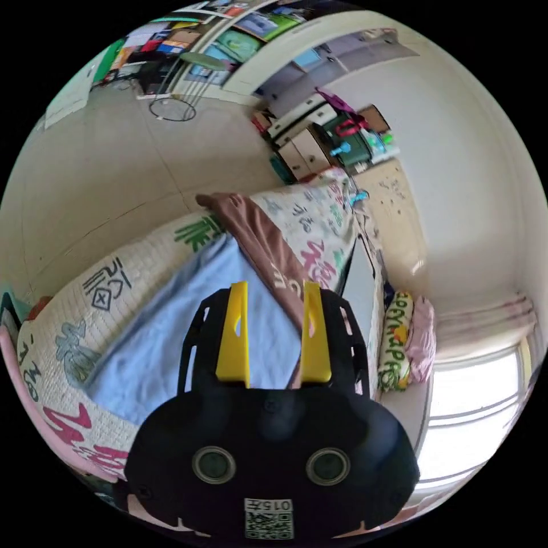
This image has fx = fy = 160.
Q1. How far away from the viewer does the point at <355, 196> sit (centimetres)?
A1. Looks like 139.3 cm.

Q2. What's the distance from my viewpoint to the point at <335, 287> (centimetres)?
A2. About 83.1 cm.

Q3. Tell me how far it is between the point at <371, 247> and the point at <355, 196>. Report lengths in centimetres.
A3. approx 63.5 cm

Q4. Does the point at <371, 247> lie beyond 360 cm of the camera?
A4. No

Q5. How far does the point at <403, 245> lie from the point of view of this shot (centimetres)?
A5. It's 178.7 cm away.

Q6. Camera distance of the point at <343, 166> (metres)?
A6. Somewhere near 1.475 m.

